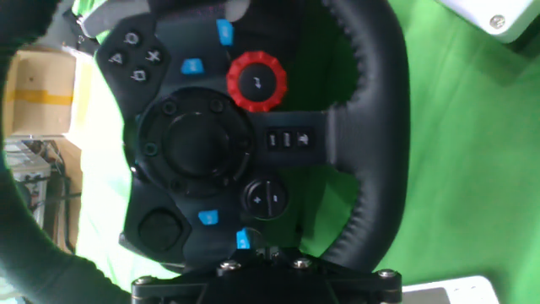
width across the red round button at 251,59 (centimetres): 3.4
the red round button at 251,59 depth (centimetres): 21.8
